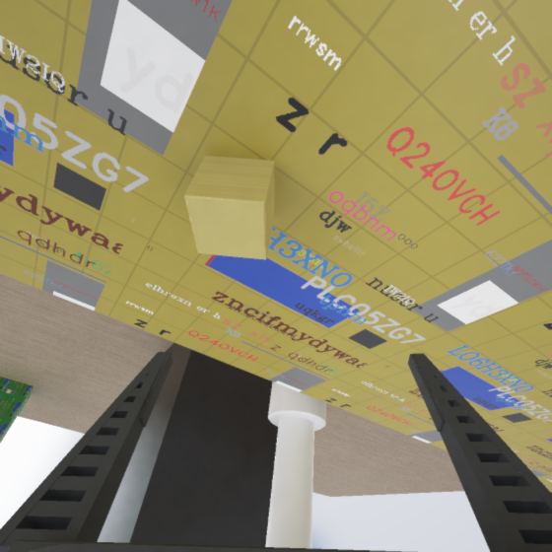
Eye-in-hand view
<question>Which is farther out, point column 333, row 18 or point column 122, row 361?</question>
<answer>point column 122, row 361</answer>
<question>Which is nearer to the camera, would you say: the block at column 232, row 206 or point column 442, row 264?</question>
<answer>block at column 232, row 206</answer>
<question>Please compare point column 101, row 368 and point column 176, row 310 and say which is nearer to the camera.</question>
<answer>point column 176, row 310</answer>
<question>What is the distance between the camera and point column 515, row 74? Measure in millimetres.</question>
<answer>145</answer>
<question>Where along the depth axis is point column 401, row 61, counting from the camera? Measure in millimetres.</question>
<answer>146</answer>
